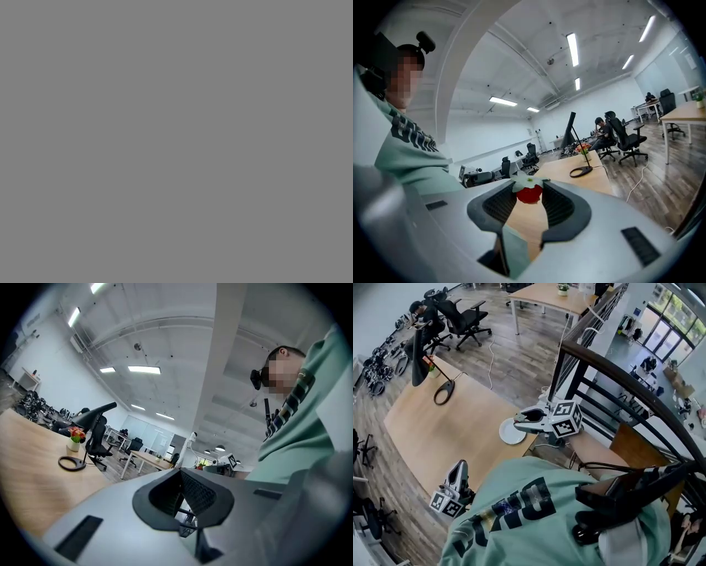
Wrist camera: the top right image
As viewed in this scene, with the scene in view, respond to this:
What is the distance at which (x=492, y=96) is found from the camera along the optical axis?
7.148ft

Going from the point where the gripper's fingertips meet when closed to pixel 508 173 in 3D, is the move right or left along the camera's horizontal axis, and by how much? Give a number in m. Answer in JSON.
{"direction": "left", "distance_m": 0.620}

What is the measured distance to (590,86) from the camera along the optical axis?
365.4 cm

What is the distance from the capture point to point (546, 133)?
19.395 feet

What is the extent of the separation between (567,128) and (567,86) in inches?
204.40

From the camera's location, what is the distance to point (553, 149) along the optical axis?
5.781 metres

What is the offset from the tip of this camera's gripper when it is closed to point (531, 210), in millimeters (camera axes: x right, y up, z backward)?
(15, -403, -340)

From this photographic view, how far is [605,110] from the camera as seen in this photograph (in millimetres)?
3770

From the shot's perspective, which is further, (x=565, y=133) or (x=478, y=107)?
(x=478, y=107)

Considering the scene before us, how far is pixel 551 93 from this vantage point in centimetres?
454.5

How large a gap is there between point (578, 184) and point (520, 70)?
10.626ft

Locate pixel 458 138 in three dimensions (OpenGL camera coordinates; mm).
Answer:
(-2474, 60, -2349)

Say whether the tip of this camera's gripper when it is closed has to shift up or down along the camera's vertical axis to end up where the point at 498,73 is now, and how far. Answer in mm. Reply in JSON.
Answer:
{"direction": "up", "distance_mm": 2099}

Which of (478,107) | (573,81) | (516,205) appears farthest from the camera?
(573,81)

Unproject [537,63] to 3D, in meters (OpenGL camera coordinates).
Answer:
(0.232, 2.459, -2.092)

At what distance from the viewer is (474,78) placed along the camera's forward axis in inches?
71.10

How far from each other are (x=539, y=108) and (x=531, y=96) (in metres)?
1.226

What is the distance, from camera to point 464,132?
258.7 cm

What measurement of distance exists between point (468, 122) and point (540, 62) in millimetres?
3472

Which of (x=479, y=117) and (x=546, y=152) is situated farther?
(x=546, y=152)

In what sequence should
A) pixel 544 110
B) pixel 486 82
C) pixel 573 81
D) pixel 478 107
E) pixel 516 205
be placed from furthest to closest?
1. pixel 544 110
2. pixel 573 81
3. pixel 478 107
4. pixel 486 82
5. pixel 516 205

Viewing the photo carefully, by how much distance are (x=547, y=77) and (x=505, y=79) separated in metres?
1.854

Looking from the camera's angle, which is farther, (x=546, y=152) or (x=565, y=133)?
(x=546, y=152)

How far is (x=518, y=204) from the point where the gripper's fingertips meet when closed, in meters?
0.635

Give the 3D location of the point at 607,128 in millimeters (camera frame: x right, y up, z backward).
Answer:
(1924, 304, -1616)

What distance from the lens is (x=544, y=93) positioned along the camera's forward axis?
429.4 centimetres

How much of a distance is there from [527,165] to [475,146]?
2.072 metres
